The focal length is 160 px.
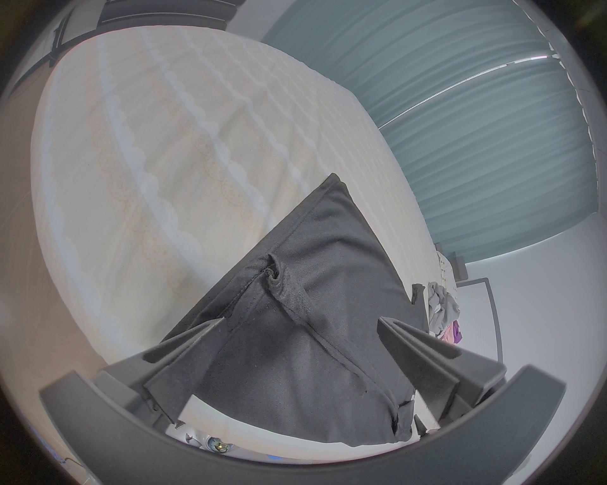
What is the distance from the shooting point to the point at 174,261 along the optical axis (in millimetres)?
96

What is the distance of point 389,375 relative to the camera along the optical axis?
222 millimetres

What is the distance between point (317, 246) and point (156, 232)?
15.2 centimetres

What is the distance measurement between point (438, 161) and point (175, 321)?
177.4 centimetres

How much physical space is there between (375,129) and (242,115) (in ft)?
3.455

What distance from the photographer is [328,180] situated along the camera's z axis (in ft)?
0.779

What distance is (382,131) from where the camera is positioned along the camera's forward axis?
1.176 metres

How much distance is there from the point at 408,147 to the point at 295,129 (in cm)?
146.2

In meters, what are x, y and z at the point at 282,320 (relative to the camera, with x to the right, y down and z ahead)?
(-0.017, 0.067, 0.134)

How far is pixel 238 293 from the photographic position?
0.120 meters

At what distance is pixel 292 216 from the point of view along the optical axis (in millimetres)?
176

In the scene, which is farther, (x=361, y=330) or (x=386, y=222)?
(x=386, y=222)

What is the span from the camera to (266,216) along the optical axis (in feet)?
0.514

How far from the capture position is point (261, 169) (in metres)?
0.166

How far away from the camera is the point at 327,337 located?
15.6 cm

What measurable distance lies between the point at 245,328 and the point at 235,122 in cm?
21.2

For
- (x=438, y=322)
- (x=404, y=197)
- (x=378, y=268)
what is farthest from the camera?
(x=404, y=197)

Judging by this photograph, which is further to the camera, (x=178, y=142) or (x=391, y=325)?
(x=178, y=142)

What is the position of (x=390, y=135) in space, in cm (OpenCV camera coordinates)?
(77.4, -93.1, 115.9)

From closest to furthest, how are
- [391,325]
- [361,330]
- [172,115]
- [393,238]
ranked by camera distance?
[391,325] < [172,115] < [361,330] < [393,238]

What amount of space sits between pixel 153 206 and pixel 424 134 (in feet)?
5.590

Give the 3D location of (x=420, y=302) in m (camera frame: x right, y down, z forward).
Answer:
(0.359, 0.181, 0.412)

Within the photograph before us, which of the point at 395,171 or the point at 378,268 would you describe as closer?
the point at 378,268
